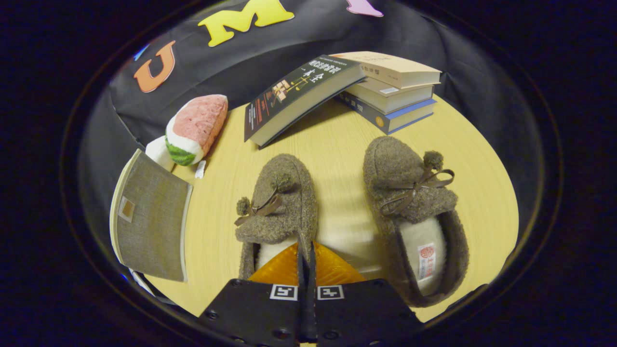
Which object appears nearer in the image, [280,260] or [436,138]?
[280,260]

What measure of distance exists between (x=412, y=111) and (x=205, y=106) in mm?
519

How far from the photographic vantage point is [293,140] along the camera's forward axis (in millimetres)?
293

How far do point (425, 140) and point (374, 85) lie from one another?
0.146 meters

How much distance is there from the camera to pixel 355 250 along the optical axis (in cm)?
14.9

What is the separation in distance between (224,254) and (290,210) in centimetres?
15.0

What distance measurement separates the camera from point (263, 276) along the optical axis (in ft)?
0.247

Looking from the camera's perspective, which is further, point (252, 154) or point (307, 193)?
point (252, 154)

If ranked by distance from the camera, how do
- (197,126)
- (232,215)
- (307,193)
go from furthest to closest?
(197,126) → (232,215) → (307,193)

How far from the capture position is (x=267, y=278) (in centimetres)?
7.4

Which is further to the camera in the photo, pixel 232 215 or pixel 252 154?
pixel 252 154

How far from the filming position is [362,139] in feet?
0.839

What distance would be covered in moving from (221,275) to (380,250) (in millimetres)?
223

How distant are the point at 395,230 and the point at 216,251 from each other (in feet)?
0.810

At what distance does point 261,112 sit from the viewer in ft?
0.963

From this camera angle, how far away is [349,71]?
0.202 meters

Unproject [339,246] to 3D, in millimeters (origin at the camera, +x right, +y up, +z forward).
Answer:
(29, -91, 156)

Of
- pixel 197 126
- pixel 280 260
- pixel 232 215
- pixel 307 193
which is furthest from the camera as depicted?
pixel 197 126

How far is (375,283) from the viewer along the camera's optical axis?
5.9 centimetres

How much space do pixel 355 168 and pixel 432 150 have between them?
15.0 cm

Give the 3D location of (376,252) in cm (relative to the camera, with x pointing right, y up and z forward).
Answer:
(7.0, -9.7, 14.1)

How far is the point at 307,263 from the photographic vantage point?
10.1 cm

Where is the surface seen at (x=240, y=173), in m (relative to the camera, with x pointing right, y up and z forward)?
(-0.137, 0.005, 0.270)
